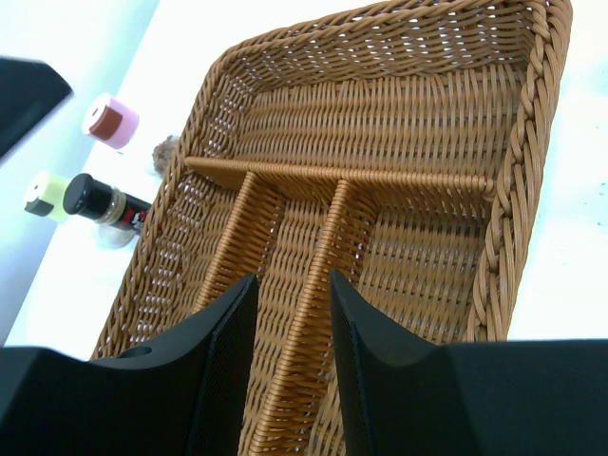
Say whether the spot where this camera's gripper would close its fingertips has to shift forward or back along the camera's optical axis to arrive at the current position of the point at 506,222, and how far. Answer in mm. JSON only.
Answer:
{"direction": "forward", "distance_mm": 21}

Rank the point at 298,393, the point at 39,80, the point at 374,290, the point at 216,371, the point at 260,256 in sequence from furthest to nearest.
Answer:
the point at 260,256
the point at 374,290
the point at 298,393
the point at 39,80
the point at 216,371

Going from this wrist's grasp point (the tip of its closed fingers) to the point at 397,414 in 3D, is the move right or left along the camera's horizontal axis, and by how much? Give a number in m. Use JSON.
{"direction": "right", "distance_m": 0.018}

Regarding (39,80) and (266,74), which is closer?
(39,80)

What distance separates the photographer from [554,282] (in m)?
0.20

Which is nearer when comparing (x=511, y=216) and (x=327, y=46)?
(x=511, y=216)

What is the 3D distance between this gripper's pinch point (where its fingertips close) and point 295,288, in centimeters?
13.8

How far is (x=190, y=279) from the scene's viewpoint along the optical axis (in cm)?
35.6

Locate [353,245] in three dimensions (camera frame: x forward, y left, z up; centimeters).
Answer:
(24.7, -3.2, -0.9)

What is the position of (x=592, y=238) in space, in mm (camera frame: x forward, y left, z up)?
(201, -156, -4)

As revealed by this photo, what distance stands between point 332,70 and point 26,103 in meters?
0.25

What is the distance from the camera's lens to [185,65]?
20.70 inches

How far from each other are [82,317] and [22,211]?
27.6 cm

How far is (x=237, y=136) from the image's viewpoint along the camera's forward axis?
1.255 ft

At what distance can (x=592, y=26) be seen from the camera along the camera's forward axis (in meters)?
0.24

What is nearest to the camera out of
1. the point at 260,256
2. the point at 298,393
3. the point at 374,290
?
the point at 298,393

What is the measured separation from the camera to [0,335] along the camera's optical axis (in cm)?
59.1

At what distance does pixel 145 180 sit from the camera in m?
0.48

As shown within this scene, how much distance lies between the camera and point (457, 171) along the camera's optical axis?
24.8cm

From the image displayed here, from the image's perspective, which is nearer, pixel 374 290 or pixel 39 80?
pixel 39 80

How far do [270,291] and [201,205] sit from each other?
0.395 ft

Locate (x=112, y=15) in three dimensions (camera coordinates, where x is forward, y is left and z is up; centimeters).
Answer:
(67.0, 35.0, 39.1)

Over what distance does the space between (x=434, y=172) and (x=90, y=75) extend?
661mm

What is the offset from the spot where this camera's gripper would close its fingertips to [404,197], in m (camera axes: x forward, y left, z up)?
(0.076, -0.064, 0.040)

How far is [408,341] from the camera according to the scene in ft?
0.26

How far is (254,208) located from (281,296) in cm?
7.1

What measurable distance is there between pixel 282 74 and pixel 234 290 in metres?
0.28
